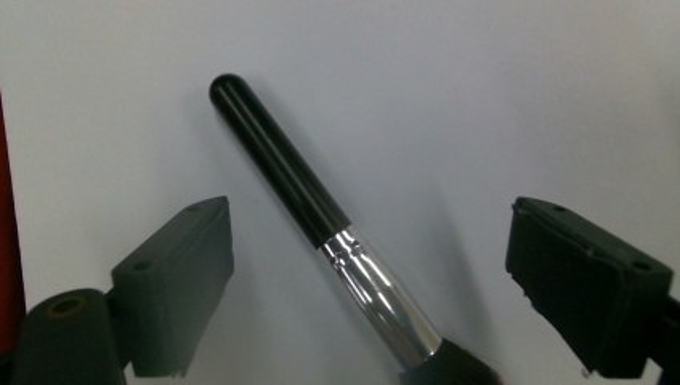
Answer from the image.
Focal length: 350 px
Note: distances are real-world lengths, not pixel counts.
pixel [60, 164] distance from pixel [313, 130] ... 113 mm.
pixel [539, 69] distance from pixel [202, 273] ... 149 mm.
pixel [369, 140] distance from pixel [560, 31] ... 93 mm.
